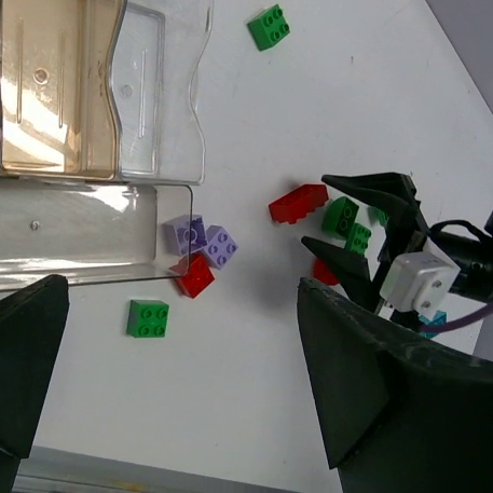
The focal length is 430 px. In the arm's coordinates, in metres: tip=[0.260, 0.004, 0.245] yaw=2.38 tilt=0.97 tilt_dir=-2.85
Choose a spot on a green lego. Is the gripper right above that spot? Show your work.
Green lego: at (270, 28)
Spot straight below the gripper: (22, 239)
Offset right in the image ≈ 0.238 m
Offset up in the image ≈ 0.207 m
Image right, in the arm's axes = (cos(yaw), sin(yaw)) = (cos(2.38), sin(2.38)) = (-0.724, 0.690)
Image up, in the arm's axes = (-sin(yaw), cos(yaw)) = (-0.690, -0.724)
Move = offset right × image right + offset up × image up = 0.238 × (-0.724, 0.690) + 0.207 × (-0.690, -0.724) = (-0.315, 0.014) m
New position = tip + move = (0.260, 0.004) + (-0.315, 0.014) = (-0.055, 0.018) m
Length of the move = √((-0.315)² + 0.014²) = 0.315 m
Lined up (within 0.02 m)? 0.315 ≥ 0.02, so no
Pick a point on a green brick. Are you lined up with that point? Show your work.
Green brick: at (341, 213)
Spot straight below the gripper: (22, 239)
Offset right in the image ≈ 0.366 m
Offset up in the image ≈ 0.016 m
Image right, in the arm's axes = (cos(yaw), sin(yaw)) = (cos(2.38), sin(2.38)) = (-0.724, 0.690)
Image up, in the arm's axes = (-sin(yaw), cos(yaw)) = (-0.690, -0.724)
Move = offset right × image right + offset up × image up = 0.366 × (-0.724, 0.690) + 0.016 × (-0.690, -0.724) = (-0.276, 0.241) m
New position = tip + move = (0.260, 0.004) + (-0.276, 0.241) = (-0.016, 0.245) m
Length of the move = √((-0.276)² + 0.241²) = 0.366 m
Lined up (within 0.02 m)? 0.366 ≥ 0.02, so no
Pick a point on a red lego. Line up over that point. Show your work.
Red lego: at (310, 196)
Spot straight below the gripper: (22, 239)
Offset right in the image ≈ 0.296 m
Offset up in the image ≈ 0.035 m
Image right, in the arm's axes = (cos(yaw), sin(yaw)) = (cos(2.38), sin(2.38)) = (-0.724, 0.690)
Image up, in the arm's axes = (-sin(yaw), cos(yaw)) = (-0.690, -0.724)
Move = offset right × image right + offset up × image up = 0.296 × (-0.724, 0.690) + 0.035 × (-0.690, -0.724) = (-0.238, 0.179) m
New position = tip + move = (0.260, 0.004) + (-0.238, 0.179) = (0.022, 0.183) m
Length of the move = √((-0.238)² + 0.179²) = 0.298 m
Lined up before moving (within 0.02 m)? 0.298 ≥ 0.02, so no
